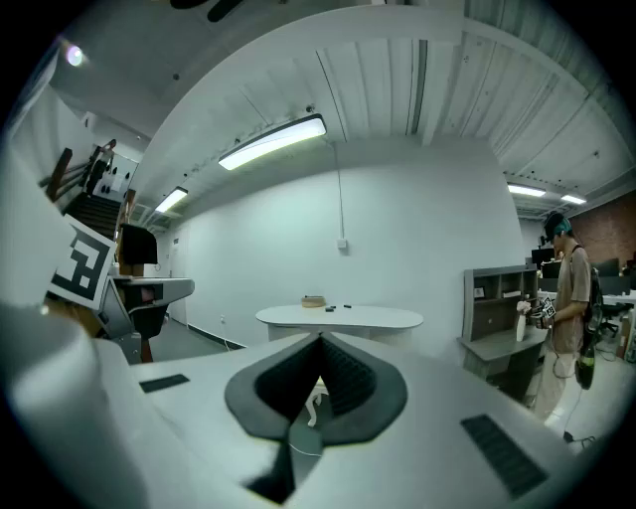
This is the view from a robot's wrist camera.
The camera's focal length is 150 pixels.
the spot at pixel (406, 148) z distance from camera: 1.3 m
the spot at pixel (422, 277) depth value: 1.2 m
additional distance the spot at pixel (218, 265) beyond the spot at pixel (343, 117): 0.7 m
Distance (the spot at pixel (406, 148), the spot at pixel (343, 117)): 0.8 m
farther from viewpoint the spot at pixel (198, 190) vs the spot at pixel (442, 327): The spot at pixel (198, 190)
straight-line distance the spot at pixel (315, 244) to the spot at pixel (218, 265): 1.6 m
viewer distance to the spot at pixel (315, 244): 1.6 m
